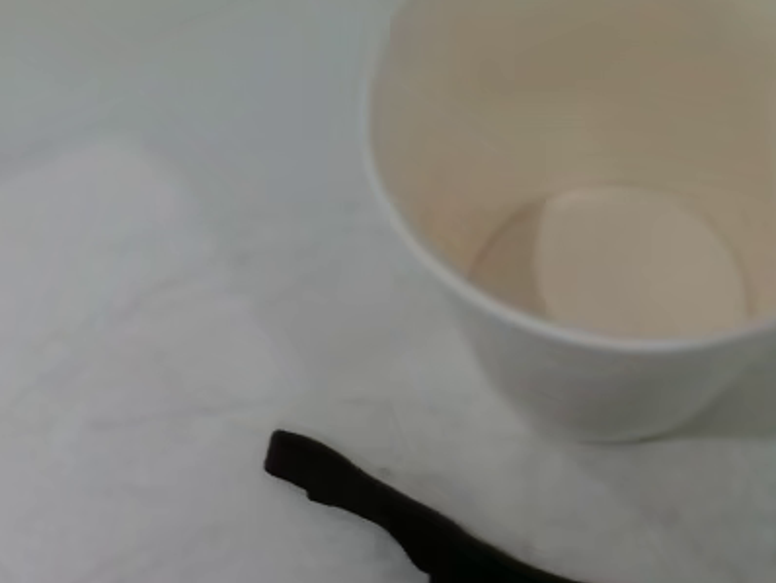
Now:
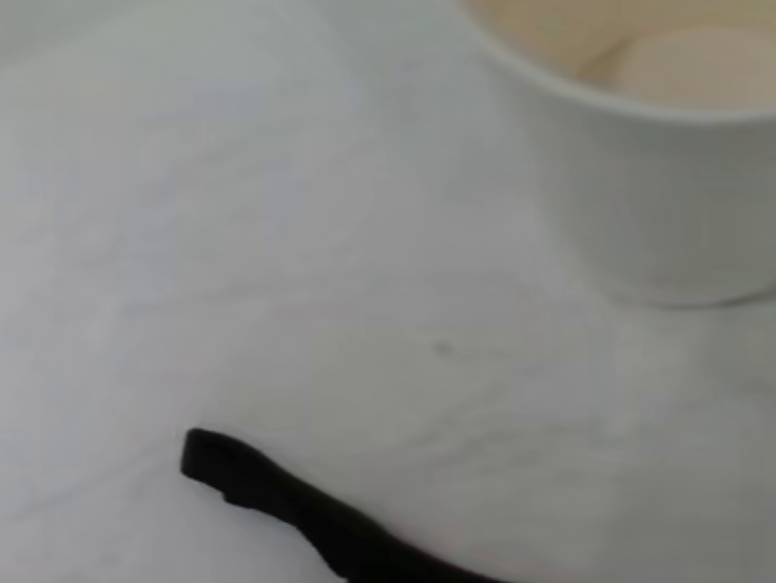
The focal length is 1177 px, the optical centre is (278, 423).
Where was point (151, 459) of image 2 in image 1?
[126, 563]
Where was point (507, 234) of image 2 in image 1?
[449, 372]
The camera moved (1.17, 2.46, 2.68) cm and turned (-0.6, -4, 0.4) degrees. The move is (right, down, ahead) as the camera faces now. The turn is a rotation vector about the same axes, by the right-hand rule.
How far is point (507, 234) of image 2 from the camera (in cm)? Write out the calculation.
Same point in image 1: (449, 372)
Lens distortion: small
Without the rotation = (449, 372) rotated by (0.6, 4, -0.4) degrees = (534, 357)
Shift in y = 357 − 234 = 123 px
Pixels from centre = 357 − 423 = -66 px
Depth = (focal length × move down − pixels from centre × move ahead) ÷ shift = (1177 × 2.46 − (-66) × 2.68) ÷ 123 = (2895.42 − (-176.88)) ÷ 123 = 3072.3 ÷ 123 = 25.0 cm
